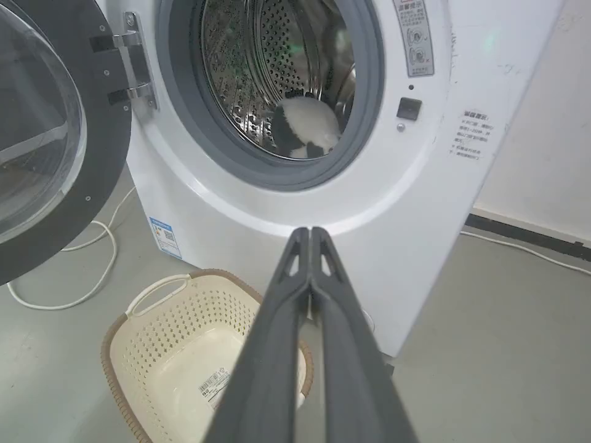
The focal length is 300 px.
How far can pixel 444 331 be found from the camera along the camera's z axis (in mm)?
642

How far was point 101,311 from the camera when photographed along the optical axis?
65.8 centimetres

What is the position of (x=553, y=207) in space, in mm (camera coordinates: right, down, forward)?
(677, -36, 762)

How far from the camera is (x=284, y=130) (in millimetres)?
636

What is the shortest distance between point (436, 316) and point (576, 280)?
1.383ft

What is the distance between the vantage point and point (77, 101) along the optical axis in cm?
40.2

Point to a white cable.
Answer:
[114,252]

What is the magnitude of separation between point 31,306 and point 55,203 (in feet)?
1.392

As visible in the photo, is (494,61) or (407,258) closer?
(494,61)

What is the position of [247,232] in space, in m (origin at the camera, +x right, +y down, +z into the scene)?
(-0.088, 0.019, 0.549)

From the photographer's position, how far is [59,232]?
0.421 metres

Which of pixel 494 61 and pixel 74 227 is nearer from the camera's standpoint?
pixel 494 61

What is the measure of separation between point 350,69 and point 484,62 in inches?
17.89

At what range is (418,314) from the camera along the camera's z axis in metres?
0.468

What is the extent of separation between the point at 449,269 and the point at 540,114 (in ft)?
1.387

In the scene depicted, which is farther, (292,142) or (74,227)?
(292,142)

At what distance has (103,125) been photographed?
43.8cm

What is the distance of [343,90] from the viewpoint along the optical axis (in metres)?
0.692
